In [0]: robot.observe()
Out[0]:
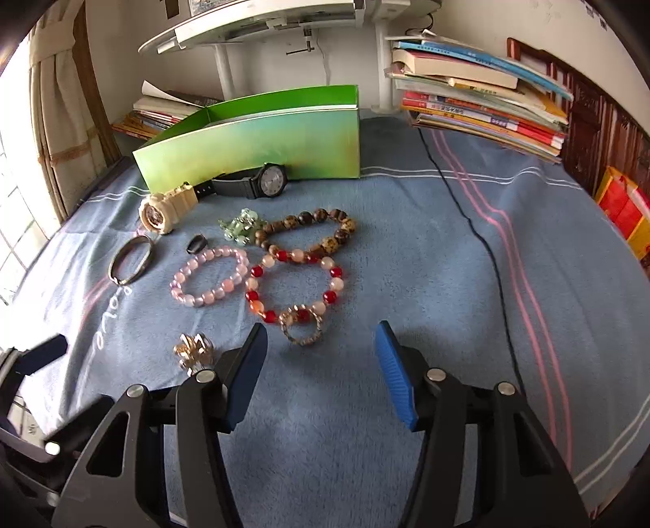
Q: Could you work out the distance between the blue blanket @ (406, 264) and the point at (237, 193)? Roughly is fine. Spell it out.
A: seventeen centimetres
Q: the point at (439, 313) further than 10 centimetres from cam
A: yes
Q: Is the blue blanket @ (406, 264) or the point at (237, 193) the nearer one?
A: the blue blanket @ (406, 264)
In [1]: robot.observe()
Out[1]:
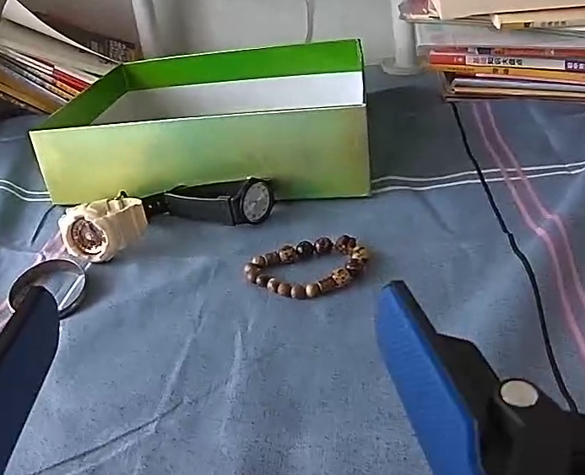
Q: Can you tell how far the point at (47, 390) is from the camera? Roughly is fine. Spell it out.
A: twenty-five centimetres
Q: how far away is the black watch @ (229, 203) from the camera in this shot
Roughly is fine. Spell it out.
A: thirty-six centimetres
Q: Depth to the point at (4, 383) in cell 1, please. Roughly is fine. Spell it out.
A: eight centimetres
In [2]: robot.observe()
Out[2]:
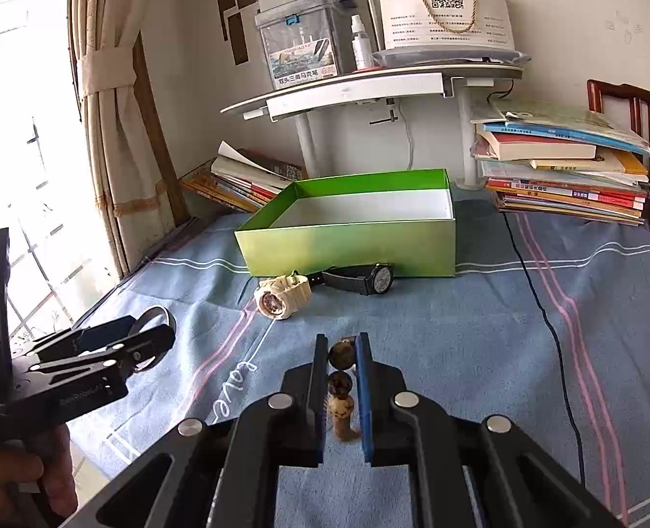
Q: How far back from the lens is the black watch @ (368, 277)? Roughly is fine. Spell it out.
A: thirty-one centimetres
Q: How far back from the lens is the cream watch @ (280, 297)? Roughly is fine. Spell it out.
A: thirty-one centimetres
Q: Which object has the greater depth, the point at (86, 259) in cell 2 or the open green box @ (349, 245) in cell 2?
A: the point at (86, 259) in cell 2
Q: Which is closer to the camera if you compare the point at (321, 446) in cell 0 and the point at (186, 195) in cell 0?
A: the point at (321, 446) in cell 0
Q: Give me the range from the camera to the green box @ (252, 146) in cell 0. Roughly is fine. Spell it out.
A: twenty-two centimetres
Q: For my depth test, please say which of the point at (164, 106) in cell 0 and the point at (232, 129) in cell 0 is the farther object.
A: the point at (164, 106) in cell 0
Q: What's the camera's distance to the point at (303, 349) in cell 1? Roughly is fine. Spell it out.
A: twenty-seven centimetres
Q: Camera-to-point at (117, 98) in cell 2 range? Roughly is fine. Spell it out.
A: forty-one centimetres
